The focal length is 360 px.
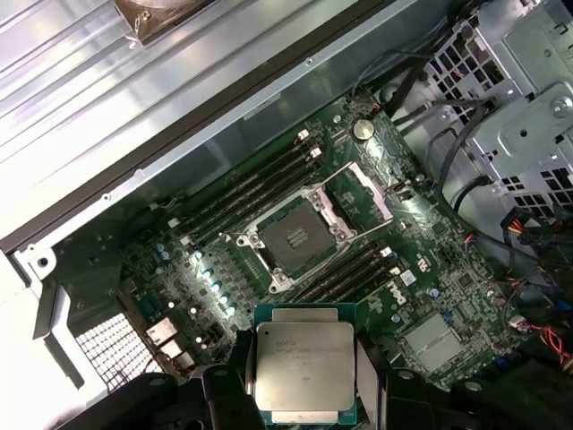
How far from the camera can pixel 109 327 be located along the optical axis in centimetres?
27.7

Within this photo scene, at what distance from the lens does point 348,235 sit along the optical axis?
0.336m

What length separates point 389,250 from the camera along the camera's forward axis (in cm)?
33.1

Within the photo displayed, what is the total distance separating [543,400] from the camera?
0.282 meters

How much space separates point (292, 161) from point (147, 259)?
0.170 metres

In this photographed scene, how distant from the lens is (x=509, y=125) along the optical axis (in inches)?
10.63

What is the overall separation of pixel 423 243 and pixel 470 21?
7.64 inches

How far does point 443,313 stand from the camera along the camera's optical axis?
34.7 centimetres

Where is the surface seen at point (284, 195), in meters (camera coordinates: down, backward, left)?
(-0.025, -0.348, 0.000)

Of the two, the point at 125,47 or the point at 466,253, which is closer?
the point at 466,253

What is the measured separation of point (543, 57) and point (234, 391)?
1.068 ft

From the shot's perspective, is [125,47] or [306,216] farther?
[125,47]

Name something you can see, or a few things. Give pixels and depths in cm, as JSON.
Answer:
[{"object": "swung-back cover", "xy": [373, 193], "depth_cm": 29.8}, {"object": "socket", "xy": [295, 237], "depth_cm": 34.5}, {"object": "chip", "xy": [304, 367], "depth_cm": 14.7}]

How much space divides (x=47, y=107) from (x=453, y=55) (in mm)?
407

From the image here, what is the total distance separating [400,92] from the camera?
360mm

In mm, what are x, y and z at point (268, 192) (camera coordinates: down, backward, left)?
(-29, -346, 16)

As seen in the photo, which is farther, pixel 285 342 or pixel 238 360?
pixel 285 342

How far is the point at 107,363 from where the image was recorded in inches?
9.68
